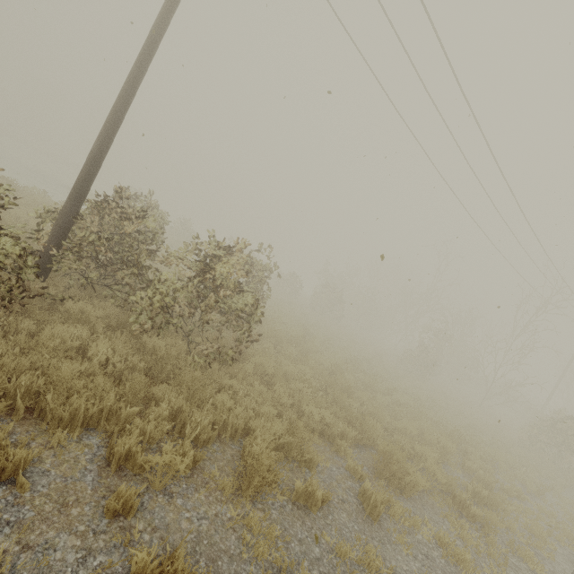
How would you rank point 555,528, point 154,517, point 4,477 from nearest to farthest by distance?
1. point 4,477
2. point 154,517
3. point 555,528

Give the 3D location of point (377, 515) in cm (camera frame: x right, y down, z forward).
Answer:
(142, 359, 452)

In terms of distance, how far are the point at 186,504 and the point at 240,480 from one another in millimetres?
896

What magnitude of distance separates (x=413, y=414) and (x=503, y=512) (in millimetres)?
3720

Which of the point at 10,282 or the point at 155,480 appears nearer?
the point at 155,480

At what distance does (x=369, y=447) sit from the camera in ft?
23.1

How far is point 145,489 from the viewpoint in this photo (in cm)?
314

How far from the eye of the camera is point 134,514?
2846 mm

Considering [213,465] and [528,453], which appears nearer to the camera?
[213,465]

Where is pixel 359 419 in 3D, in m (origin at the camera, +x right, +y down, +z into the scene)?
(1.86, 3.40, 7.38)

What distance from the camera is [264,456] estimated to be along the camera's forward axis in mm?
3732

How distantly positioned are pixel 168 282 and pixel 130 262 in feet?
5.19

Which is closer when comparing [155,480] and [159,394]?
[155,480]

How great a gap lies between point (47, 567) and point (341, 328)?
2401cm

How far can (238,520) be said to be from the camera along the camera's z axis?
11.0 ft

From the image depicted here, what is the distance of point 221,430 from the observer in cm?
473

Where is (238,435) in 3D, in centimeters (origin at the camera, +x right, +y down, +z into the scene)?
(-79, 240, 464)

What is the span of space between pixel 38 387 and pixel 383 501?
5.24 metres

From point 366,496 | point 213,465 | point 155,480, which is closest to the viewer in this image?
point 155,480

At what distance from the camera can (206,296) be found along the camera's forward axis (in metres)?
6.35

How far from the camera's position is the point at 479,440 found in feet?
38.8
